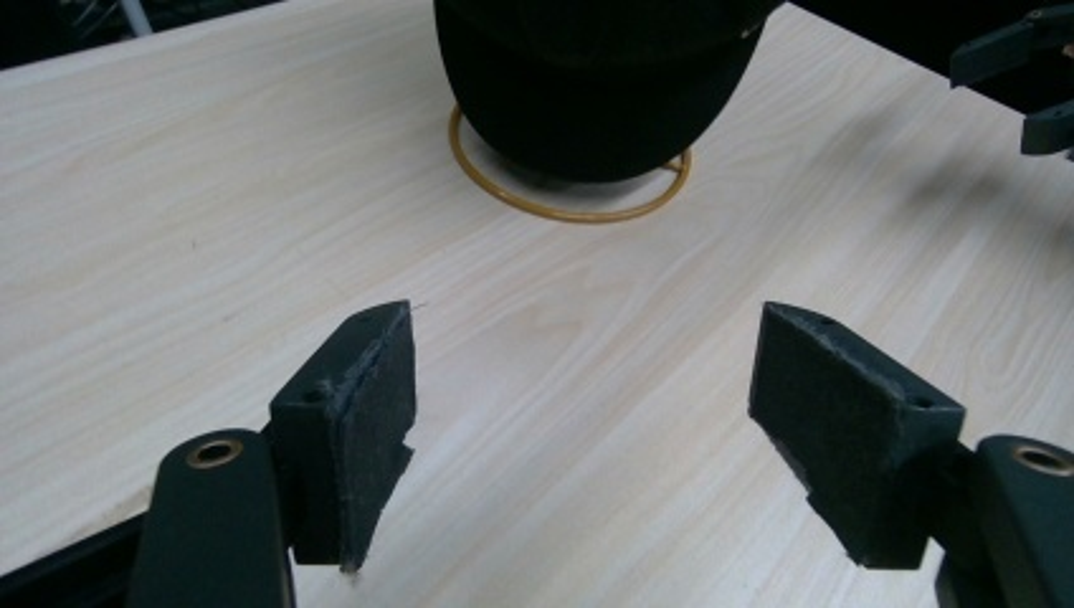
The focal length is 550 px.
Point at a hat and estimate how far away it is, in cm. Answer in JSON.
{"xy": [593, 82], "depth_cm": 25.1}
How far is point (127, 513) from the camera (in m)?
0.20
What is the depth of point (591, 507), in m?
0.22
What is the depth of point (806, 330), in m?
0.09
